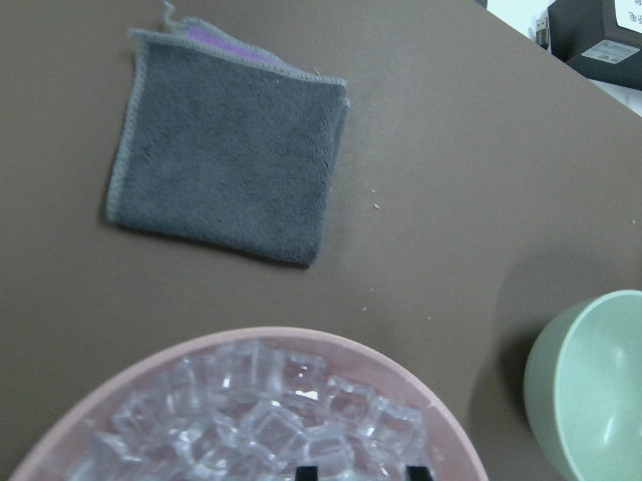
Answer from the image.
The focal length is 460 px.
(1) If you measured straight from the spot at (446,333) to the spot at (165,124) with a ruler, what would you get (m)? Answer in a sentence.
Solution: In the real scene, the spot at (446,333) and the spot at (165,124) are separated by 0.221 m, point to point.
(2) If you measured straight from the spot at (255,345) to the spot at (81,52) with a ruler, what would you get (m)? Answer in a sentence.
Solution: In the real scene, the spot at (255,345) and the spot at (81,52) are separated by 0.199 m, point to point.
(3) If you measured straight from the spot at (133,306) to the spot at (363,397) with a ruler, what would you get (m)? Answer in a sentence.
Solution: In the real scene, the spot at (133,306) and the spot at (363,397) are separated by 0.134 m, point to point.
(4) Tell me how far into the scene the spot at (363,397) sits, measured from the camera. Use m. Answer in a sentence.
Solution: Relative to the camera, the spot at (363,397) sits at a depth of 0.221 m.
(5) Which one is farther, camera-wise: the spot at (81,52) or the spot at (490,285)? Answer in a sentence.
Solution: Depth comparison of the spot at (81,52) and the spot at (490,285): the farther is the spot at (490,285).
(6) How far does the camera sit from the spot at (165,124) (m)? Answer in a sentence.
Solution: The depth of the spot at (165,124) is 0.266 m.
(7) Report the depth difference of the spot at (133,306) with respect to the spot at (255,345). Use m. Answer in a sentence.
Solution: The spot at (133,306) is farther from the camera than the spot at (255,345) by 0.048 m.
